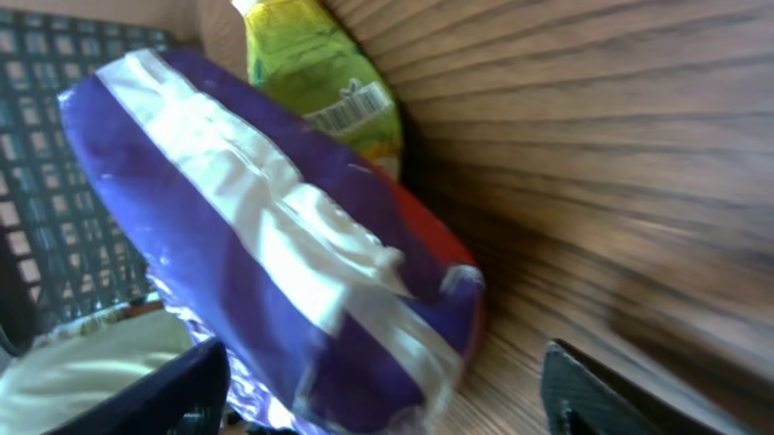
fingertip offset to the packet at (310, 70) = Left by 3cm, up by 6cm, forward by 10cm
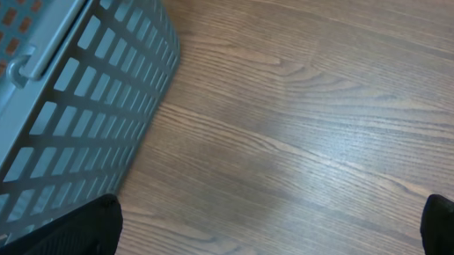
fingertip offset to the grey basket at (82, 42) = Left by 14cm, up by 2cm, forward by 15cm
